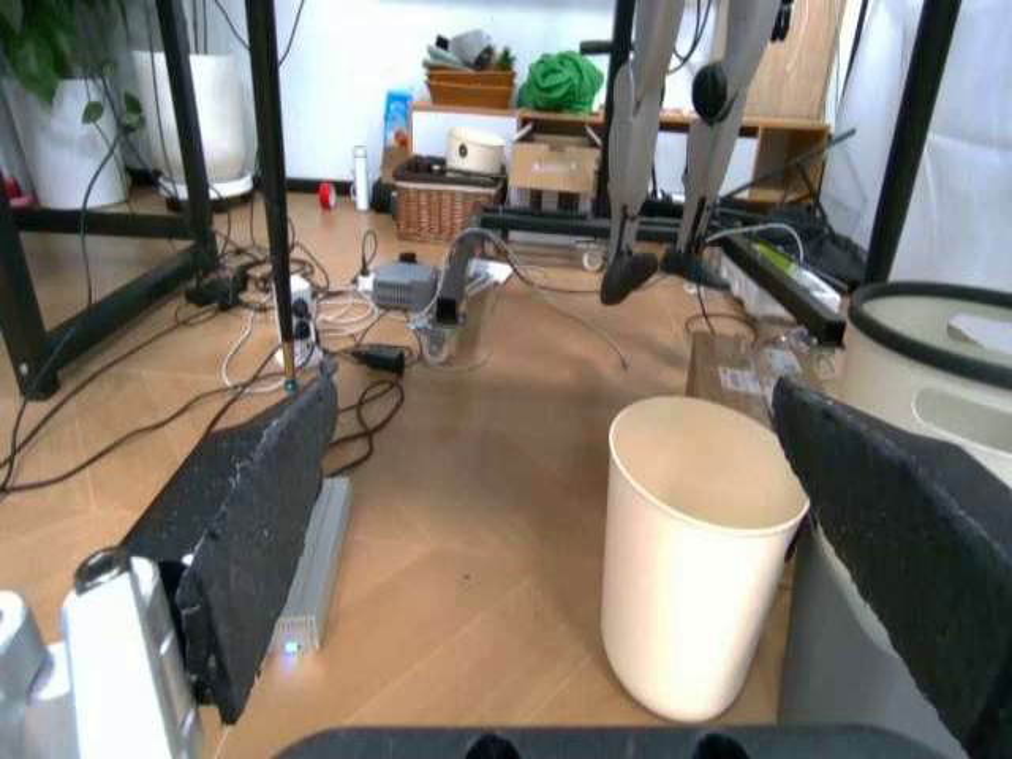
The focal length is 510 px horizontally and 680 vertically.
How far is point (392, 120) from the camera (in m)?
2.354
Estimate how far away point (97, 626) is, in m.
0.059
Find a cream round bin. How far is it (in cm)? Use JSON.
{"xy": [707, 505], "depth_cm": 68.3}
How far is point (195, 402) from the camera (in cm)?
113.1
